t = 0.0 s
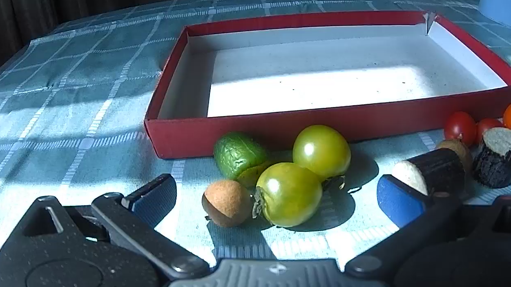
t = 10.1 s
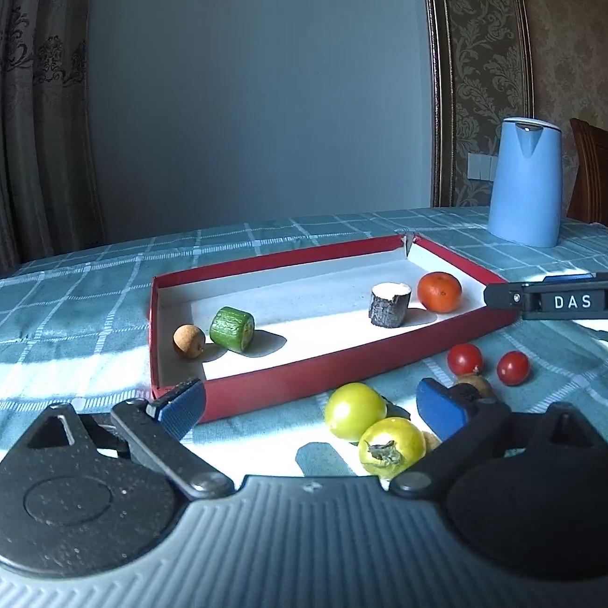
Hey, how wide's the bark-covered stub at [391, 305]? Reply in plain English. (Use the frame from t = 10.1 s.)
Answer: In reality, the bark-covered stub at [391, 305] is 0.033 m wide.
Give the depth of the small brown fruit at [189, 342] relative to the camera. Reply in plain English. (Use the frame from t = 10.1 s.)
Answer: The camera depth at the small brown fruit at [189, 342] is 0.251 m.
